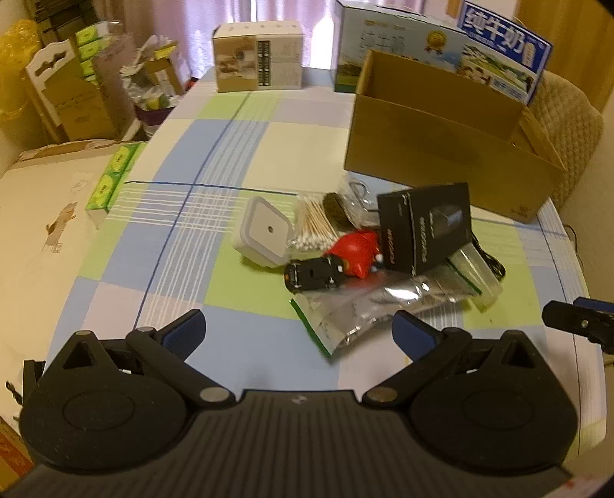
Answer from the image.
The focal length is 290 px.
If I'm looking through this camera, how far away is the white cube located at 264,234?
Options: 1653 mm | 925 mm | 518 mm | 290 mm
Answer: 290 mm
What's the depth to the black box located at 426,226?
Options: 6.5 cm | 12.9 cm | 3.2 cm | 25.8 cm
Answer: 25.8 cm
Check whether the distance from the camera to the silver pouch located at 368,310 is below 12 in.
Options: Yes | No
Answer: Yes
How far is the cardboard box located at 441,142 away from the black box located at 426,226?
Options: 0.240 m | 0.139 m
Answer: 0.139 m
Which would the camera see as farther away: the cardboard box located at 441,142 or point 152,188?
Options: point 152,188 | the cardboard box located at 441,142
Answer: point 152,188
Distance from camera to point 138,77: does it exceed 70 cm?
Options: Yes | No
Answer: Yes
